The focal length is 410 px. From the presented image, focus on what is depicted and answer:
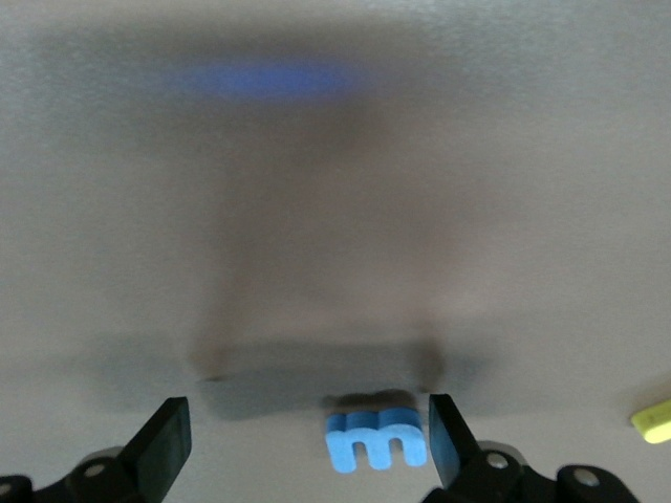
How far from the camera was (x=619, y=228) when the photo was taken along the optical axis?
117 mm

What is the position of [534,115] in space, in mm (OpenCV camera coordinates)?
(51, -36, 104)

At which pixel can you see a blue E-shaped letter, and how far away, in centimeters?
[376,441], 14.6 centimeters

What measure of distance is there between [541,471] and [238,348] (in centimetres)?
13.0

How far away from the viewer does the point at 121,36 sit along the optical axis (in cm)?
9.8

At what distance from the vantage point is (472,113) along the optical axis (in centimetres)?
10.4

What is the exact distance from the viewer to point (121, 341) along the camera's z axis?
0.452 feet

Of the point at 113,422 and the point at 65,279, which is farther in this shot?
the point at 113,422

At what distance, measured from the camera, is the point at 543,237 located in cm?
11.9

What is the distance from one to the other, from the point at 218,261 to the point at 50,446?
0.379 ft

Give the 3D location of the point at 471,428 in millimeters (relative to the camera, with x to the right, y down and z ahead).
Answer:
(50, 66, 153)

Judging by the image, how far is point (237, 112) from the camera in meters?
0.106

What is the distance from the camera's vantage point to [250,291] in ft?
0.422

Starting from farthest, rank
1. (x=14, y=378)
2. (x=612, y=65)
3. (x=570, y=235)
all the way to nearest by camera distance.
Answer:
(x=14, y=378), (x=570, y=235), (x=612, y=65)

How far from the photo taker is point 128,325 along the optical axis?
0.443ft

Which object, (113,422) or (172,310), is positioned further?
(113,422)

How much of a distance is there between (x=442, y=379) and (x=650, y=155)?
0.301 feet

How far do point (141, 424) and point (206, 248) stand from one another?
84 mm
